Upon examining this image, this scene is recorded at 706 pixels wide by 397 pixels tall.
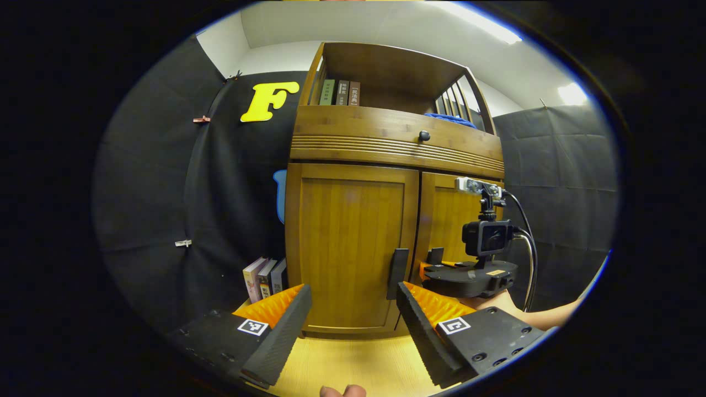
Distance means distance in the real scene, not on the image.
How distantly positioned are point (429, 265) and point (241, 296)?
104.2 cm

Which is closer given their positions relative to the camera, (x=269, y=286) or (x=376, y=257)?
(x=376, y=257)

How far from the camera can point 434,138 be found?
0.356 meters

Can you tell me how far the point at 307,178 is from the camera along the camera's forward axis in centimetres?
35.1

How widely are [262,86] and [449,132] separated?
3.358ft

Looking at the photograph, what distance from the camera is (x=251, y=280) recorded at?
464 millimetres

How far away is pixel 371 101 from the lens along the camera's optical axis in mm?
744

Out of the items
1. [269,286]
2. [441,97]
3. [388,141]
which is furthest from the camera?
[441,97]

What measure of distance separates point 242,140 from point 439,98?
1.067 meters

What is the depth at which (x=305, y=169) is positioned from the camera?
34.7 centimetres

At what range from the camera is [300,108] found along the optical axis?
0.346 metres

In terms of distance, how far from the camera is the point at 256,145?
2.430ft

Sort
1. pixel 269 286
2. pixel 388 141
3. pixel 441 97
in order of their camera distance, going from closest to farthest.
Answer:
1. pixel 388 141
2. pixel 269 286
3. pixel 441 97

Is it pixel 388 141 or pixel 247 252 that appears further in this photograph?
pixel 247 252

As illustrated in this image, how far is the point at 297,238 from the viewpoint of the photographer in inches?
13.75

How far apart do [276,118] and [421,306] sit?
3.180 ft

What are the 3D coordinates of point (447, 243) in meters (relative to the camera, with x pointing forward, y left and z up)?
(0.379, -0.236, -0.122)

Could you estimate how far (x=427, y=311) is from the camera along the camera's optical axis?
89mm

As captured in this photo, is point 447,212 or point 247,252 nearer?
point 447,212

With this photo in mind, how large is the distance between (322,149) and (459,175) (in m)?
0.324

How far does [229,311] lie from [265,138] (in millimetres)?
1205

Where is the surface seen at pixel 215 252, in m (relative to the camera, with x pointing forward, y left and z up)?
(0.702, 0.729, -0.315)

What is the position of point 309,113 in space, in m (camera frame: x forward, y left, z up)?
(0.346, 0.096, 0.222)
